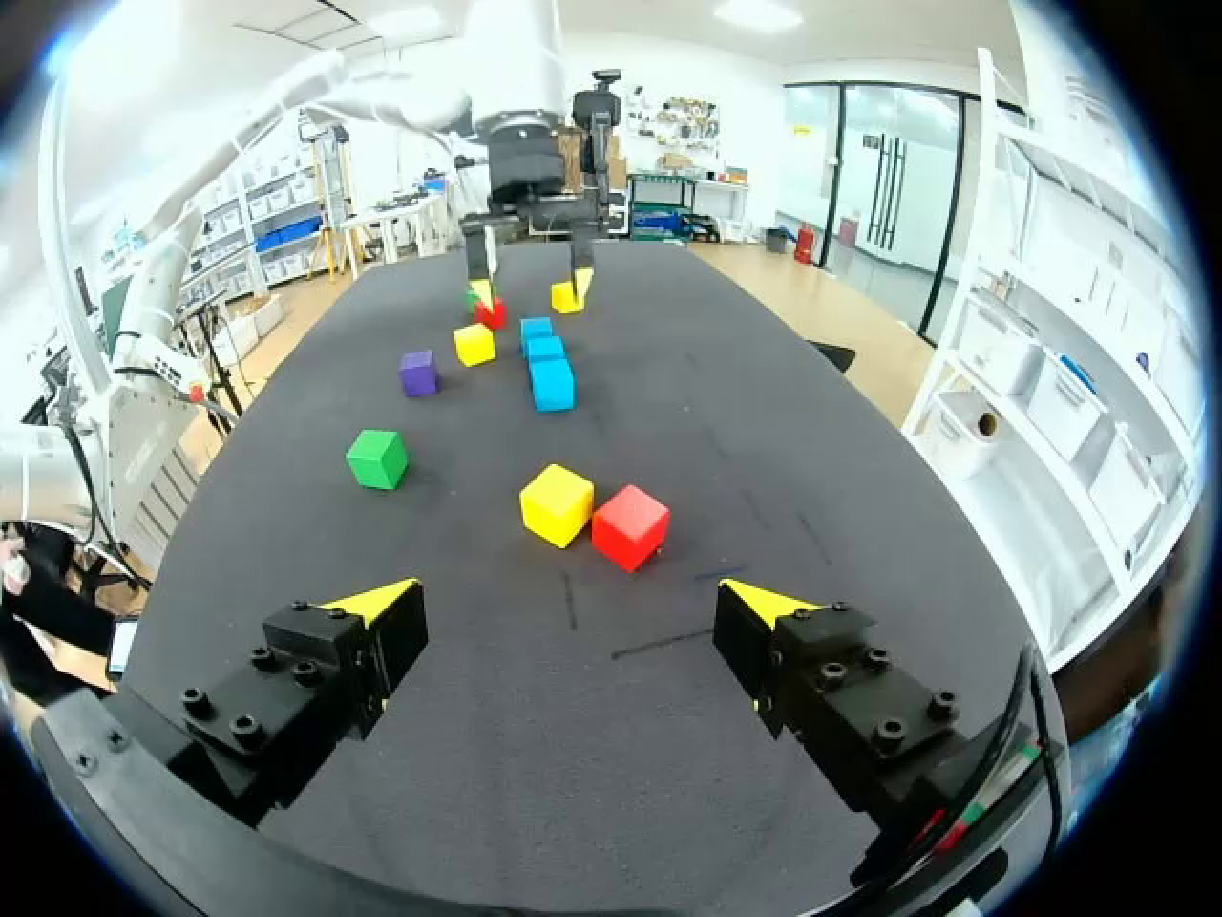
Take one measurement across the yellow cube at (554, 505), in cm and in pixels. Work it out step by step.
Real size ≈ 4.1 cm
Edge pixels: (537, 534), (574, 474)
Size in the image = √((574 − 537)² + (534 − 474)²) = 70 px
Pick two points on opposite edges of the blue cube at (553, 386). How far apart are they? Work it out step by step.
Real size ≈ 4.2 cm
Edge pixels: (549, 359), (557, 410)
Size in the image = √((557 − 549)² + (410 − 359)²) = 52 px
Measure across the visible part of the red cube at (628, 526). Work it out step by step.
Real size ≈ 4.0 cm
Edge pixels: (608, 557), (649, 498)
Size in the image = √((649 − 608)² + (557 − 498)²) = 72 px
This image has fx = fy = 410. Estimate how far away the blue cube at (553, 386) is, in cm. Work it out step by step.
Distance from the camera = focal length × real size ÷ size in the image = 410 × 4.2 ÷ 52 = 33.1 cm
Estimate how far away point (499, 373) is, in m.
0.37
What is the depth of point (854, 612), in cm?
6.7
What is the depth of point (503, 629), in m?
0.19
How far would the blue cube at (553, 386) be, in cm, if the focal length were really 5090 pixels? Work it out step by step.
Distance from the camera = focal length × real size ÷ size in the image = 5090 × 4.2 ÷ 52 = 411.1 cm
